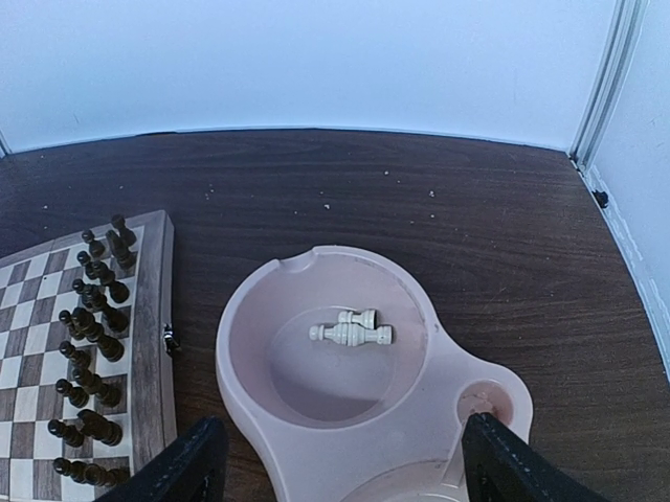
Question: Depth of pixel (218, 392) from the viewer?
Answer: It's about 23.1 centimeters away.

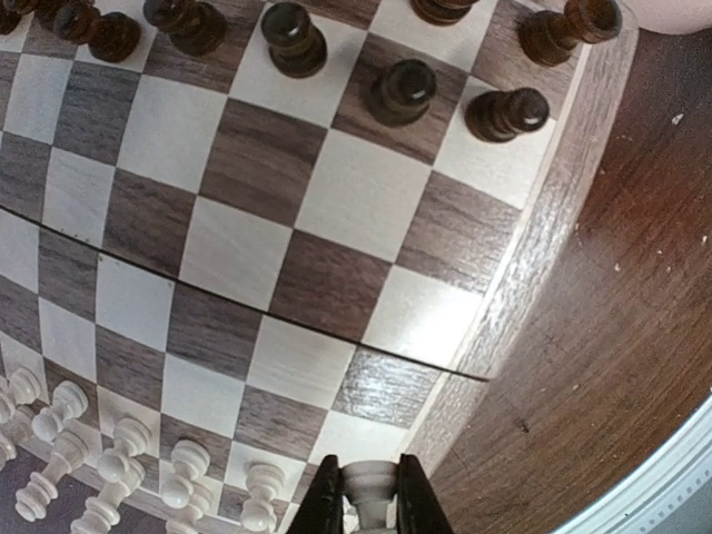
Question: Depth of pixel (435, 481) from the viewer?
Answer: It's about 17.5 centimeters away.

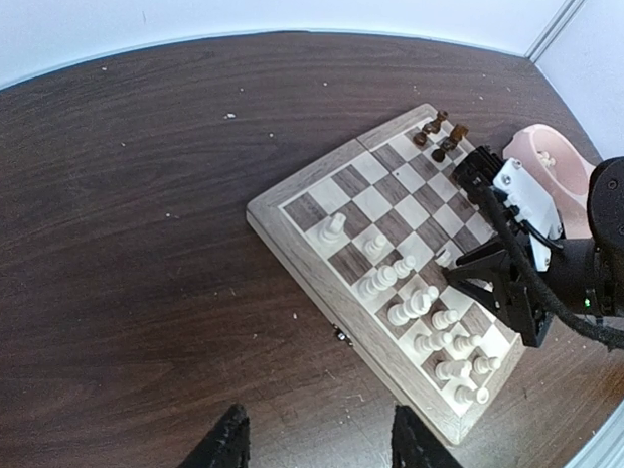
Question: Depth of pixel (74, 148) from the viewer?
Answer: It's about 31.5 centimeters away.

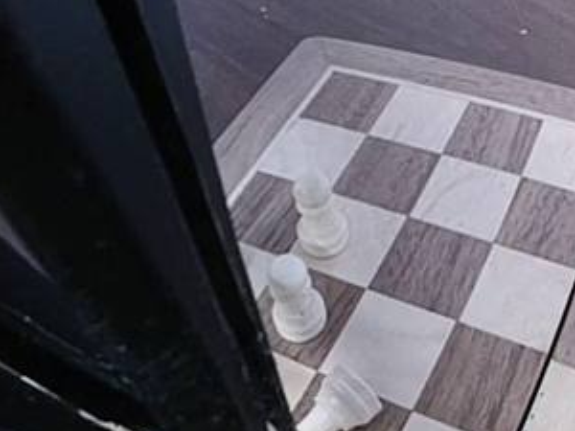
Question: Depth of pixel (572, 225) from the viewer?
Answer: It's about 19.6 centimeters away.

